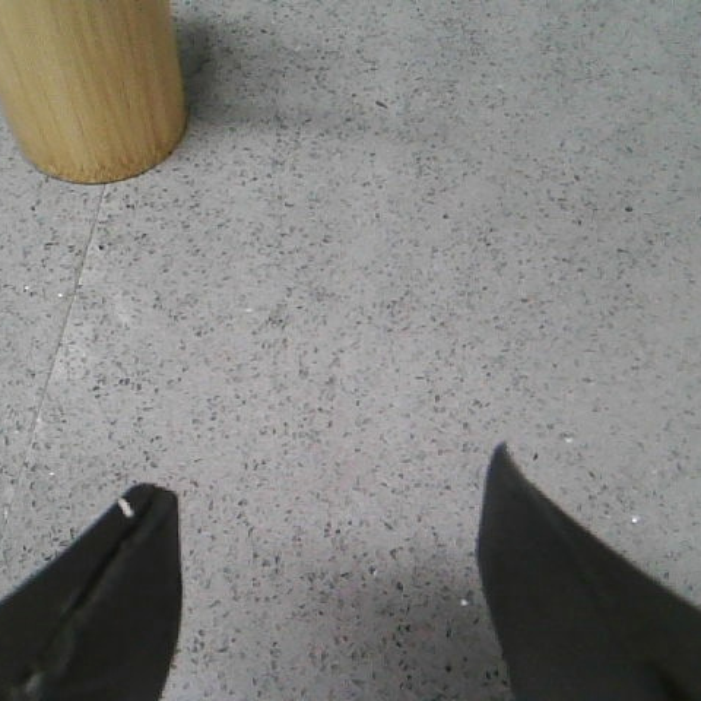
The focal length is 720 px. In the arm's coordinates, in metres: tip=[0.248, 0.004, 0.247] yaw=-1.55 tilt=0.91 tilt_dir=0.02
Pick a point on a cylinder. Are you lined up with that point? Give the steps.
Cylinder: at (85, 81)
Where the gripper would land, going straight down: (329, 656)
Error right in the image ≈ -0.090 m
Error up in the image ≈ 0.196 m
Image right, in the arm's axes = (cos(yaw), sin(yaw)) = (cos(-1.55), sin(-1.55)) = (0.021, -1.000)
Image up, in the arm's axes = (-sin(yaw), cos(yaw)) = (1.000, 0.021)
Move = error right × image right + error up × image up = -0.090 × (0.021, -1.000) + 0.196 × (1.000, 0.021) = (0.194, 0.094) m
New position = tip + move = (0.248, 0.004) + (0.194, 0.094) = (0.442, 0.098) m
Length of the move = √(0.194² + 0.094²) = 0.216 m
Lined up (within 0.02 m)? 0.216 ≥ 0.02, so no
